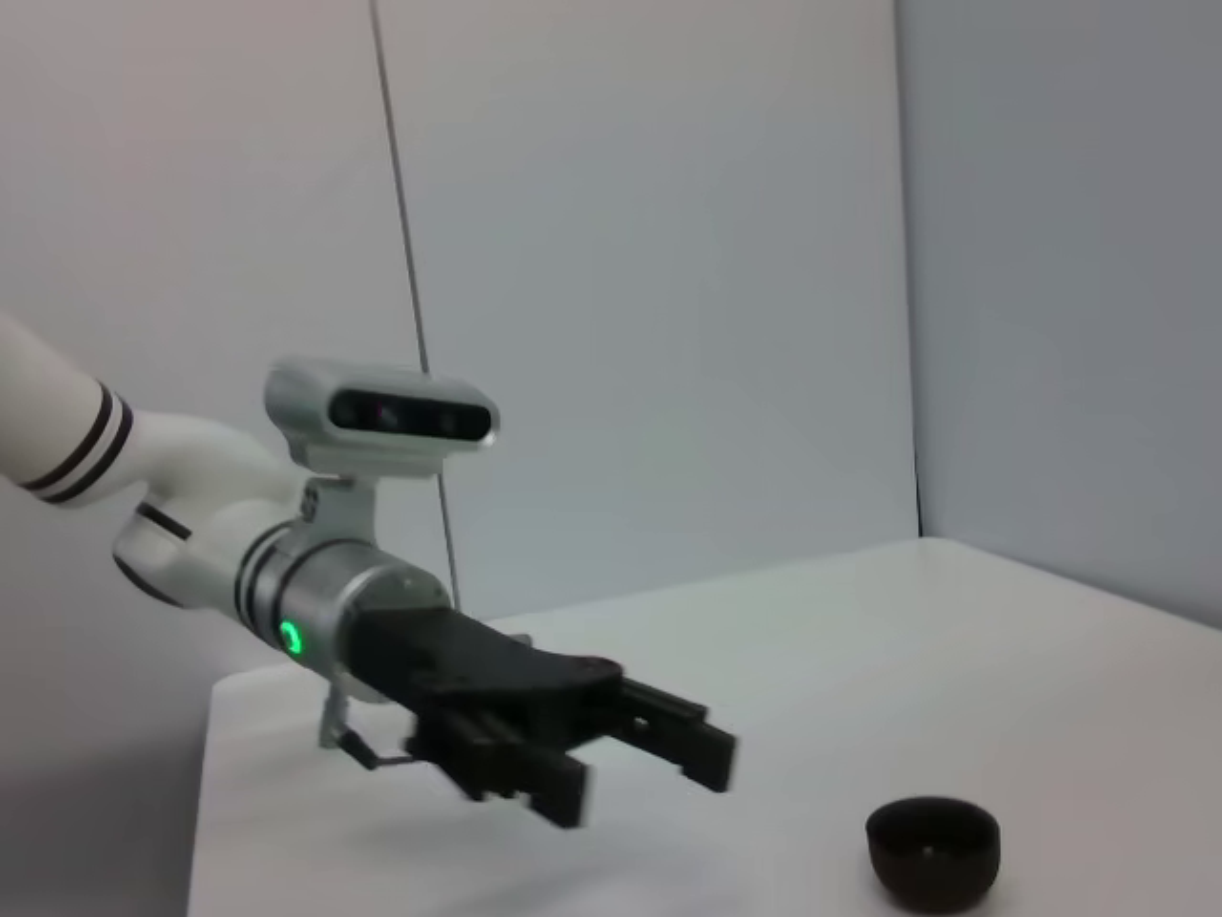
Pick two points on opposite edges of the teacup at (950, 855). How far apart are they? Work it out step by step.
Physical size ≈ 4.8 cm
Edges: (869, 855), (999, 855)
Apparent size = 999 − 869 = 130 px
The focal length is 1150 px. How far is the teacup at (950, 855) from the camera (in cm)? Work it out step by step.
Distance from the camera = focal length × physical size / apparent size = 1150 × 4.8 / 130 = 42.5 cm
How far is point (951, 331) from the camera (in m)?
0.91
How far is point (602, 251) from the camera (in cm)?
84.9
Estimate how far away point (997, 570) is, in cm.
87.6
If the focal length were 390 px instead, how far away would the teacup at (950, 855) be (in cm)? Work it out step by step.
Distance from the camera = focal length × physical size / apparent size = 390 × 4.8 / 130 = 14.4 cm
